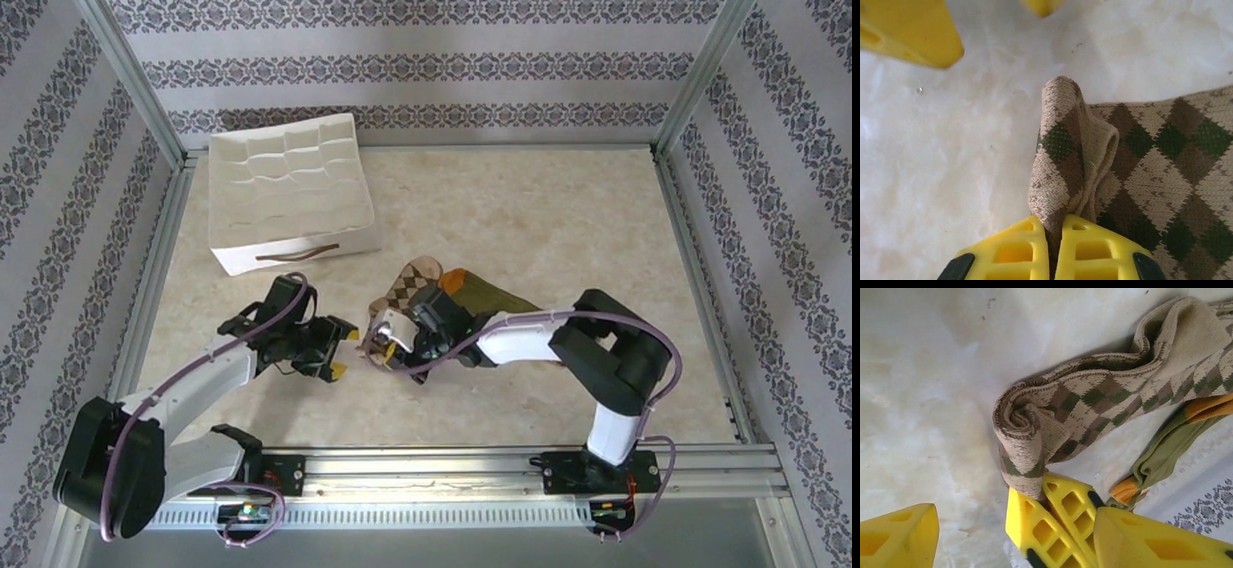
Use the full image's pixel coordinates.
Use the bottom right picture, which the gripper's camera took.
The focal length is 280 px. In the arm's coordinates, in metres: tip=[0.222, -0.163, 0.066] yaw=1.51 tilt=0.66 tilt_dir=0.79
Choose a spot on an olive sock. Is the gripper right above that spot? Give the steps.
Olive sock: pixel (1166, 454)
Where the gripper would land: (955, 412)
Error right in the picture ≈ 0.219 m
Error up in the picture ≈ -0.180 m
Picture right, in the arm's axes = (cos(yaw), sin(yaw)) = (cos(1.51), sin(1.51)) = (0.061, 0.998)
Picture up, in the arm's axes = (-sin(yaw), cos(yaw)) = (-0.998, 0.061)
Move = error right × picture right + error up × picture up = 0.219 × (0.061, 0.998) + (-0.180) × (-0.998, 0.061) = (0.193, 0.208) m
Target = tip + move = (0.222, -0.163) + (0.193, 0.208) = (0.415, 0.045) m
Length of the move = √(0.193² + 0.208²) = 0.284 m
Lined up (within 0.02 m)? 0.284 ≥ 0.02, so no
